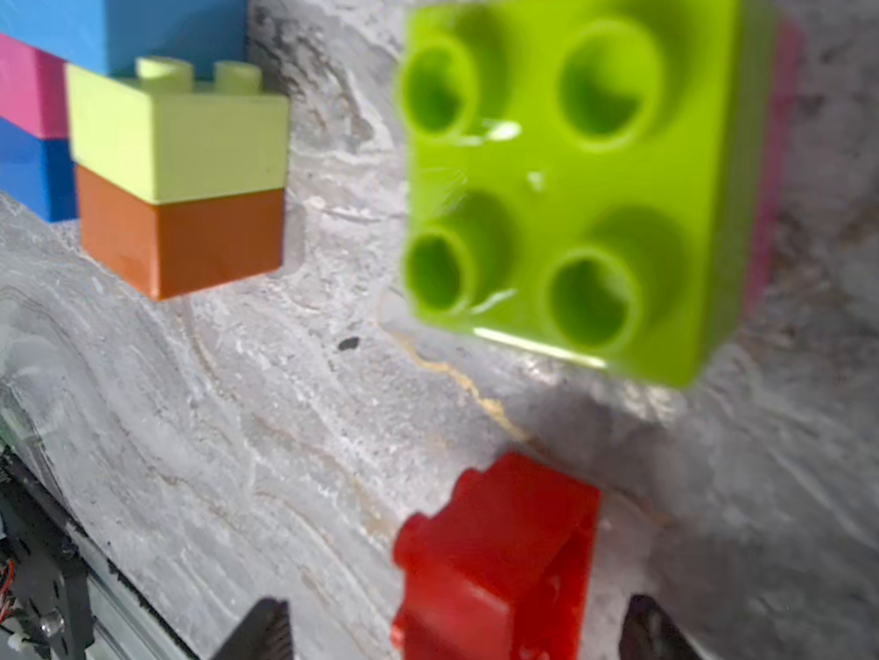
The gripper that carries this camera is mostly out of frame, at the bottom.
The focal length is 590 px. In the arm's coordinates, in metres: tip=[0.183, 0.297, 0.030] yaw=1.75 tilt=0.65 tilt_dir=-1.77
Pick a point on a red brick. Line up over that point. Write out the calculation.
Red brick: pixel (498, 556)
Going straight down, the gripper lands at: (462, 633)
Error right in the image ≈ 0.007 m
Error up in the image ≈ 0.017 m
Image right, in the arm's axes = (cos(yaw), sin(yaw)) = (cos(1.75), sin(1.75)) = (-0.178, 0.984)
Image up, in the arm's axes = (-sin(yaw), cos(yaw)) = (-0.984, -0.178)
Move = error right * image right + error up * image up = 0.007 * (-0.178, 0.984) + 0.017 * (-0.984, -0.178) = (-0.018, 0.004) m
New position = tip + move = (0.183, 0.297) + (-0.018, 0.004) = (0.165, 0.301) m
Length of the move = sqrt((-0.018)^2 + 0.004^2) = 0.018 m
Already lined up (within 0.02 m)? 0.018 < 0.02, so yes
